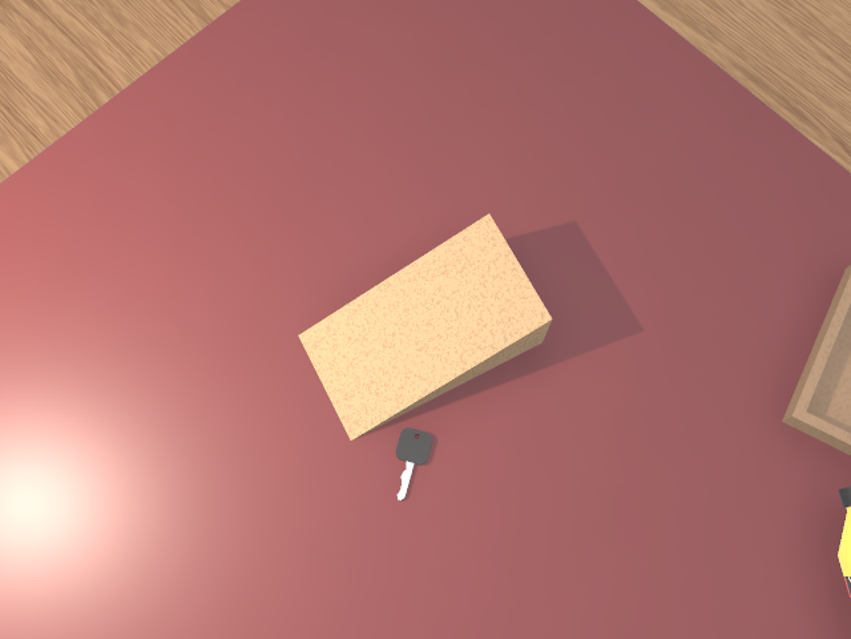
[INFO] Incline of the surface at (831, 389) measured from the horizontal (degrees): 0 deg
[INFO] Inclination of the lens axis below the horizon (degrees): 72 deg
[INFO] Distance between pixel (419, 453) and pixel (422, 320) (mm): 99 mm
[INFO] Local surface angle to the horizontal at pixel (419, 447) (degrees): 0 deg
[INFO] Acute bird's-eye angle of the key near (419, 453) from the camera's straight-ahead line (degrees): 16 deg
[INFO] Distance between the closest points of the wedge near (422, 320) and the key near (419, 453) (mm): 11 mm
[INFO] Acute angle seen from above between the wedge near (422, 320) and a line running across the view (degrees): 28 deg
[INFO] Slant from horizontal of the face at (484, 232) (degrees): 19 deg
